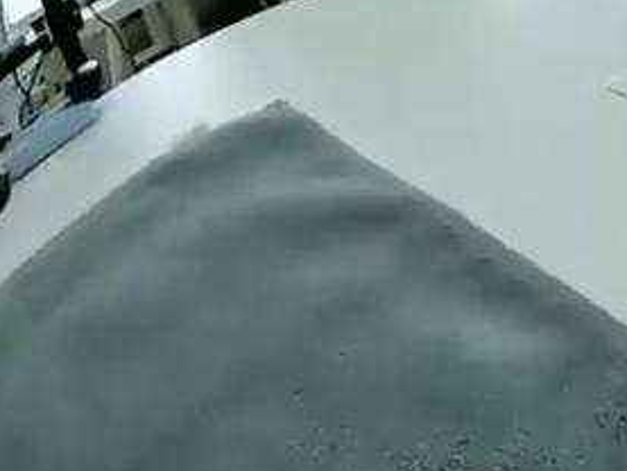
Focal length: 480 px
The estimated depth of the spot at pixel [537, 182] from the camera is 20 centimeters.
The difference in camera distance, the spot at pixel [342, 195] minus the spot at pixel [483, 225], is 4 centimeters.
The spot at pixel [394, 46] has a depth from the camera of 36 centimeters.
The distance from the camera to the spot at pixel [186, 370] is 18 centimeters.
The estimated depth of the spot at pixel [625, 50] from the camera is 29 centimeters.
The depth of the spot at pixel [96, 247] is 26 centimeters.
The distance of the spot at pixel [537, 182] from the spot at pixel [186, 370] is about 17 centimeters.
